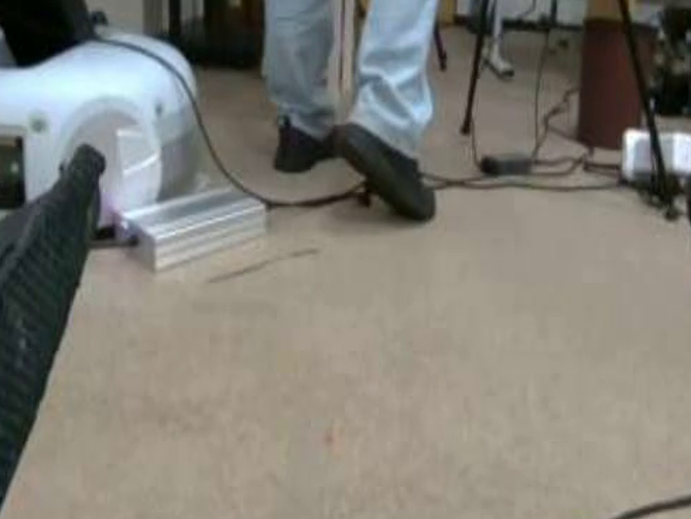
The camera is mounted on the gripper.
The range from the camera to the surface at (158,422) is eighty-one centimetres.
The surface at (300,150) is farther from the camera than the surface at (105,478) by eighty-six centimetres.
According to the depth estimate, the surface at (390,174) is one hundred thirty-four centimetres from the camera.
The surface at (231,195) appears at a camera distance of one hundred twenty-nine centimetres.
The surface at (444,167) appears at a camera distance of one hundred sixty-nine centimetres.
